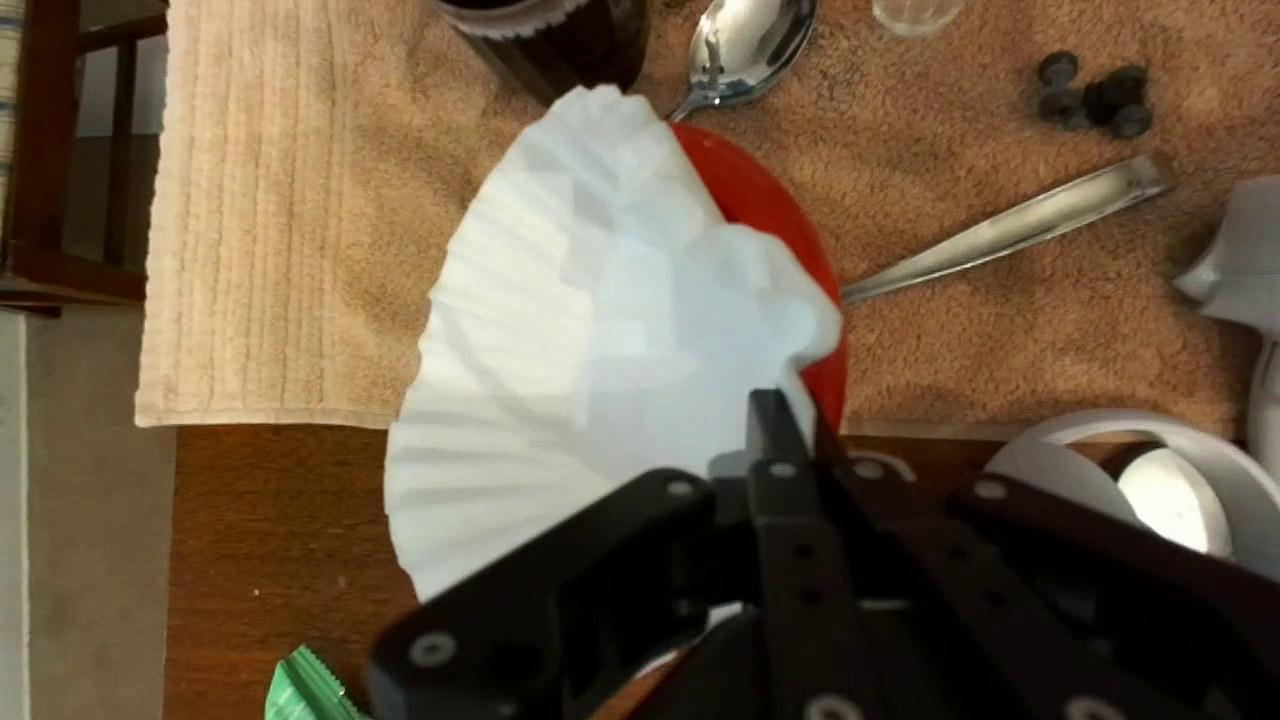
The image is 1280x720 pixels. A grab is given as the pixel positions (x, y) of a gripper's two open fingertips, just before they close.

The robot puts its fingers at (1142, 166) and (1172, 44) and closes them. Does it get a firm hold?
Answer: No

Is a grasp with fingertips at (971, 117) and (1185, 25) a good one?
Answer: Yes

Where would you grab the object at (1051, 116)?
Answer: [[964, 83], [1219, 139]]

